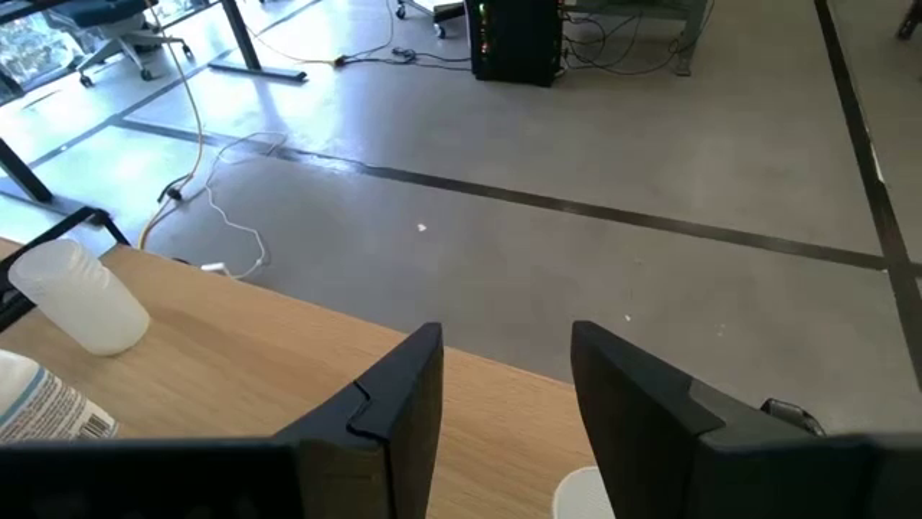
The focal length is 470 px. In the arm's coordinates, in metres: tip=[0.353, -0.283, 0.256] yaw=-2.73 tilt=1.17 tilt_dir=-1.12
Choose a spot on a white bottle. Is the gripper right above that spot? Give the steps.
White bottle: pixel (59, 276)
Where the gripper would land: (524, 512)
Error right in the image ~ -0.211 m
Error up in the image ~ 0.088 m
Image right, in the arm's axes = (cos(yaw), sin(yaw)) = (cos(-2.73), sin(-2.73)) = (-0.916, -0.400)
Image up, in the arm's axes = (-sin(yaw), cos(yaw)) = (0.400, -0.916)
Move = error right * image right + error up * image up = -0.211 * (-0.916, -0.400) + 0.088 * (0.400, -0.916) = (0.228, 0.004) m
Target = tip + move = (0.353, -0.283) + (0.228, 0.004) = (0.581, -0.279) m
Length of the move = sqrt(0.228**2 + 0.004**2) = 0.228 m
Lined up (within 0.02 m)? 0.228 >= 0.02, so no
